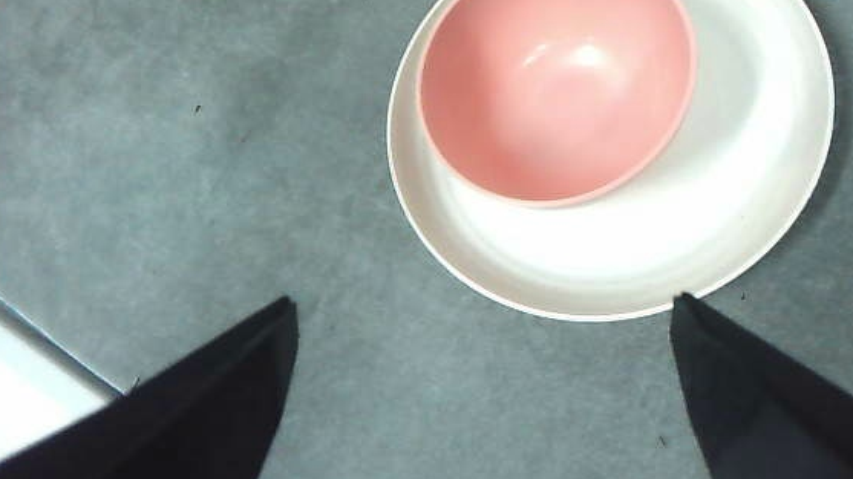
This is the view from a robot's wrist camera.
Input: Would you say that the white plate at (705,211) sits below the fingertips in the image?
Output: no
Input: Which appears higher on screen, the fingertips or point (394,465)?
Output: the fingertips
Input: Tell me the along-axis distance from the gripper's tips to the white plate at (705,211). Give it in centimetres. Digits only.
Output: 17.1
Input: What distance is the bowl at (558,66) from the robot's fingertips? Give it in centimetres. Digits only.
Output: 24.7
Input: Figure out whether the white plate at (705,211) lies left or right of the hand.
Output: right
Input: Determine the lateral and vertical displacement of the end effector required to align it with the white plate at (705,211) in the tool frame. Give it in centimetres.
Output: 9.7 right / 6.3 down
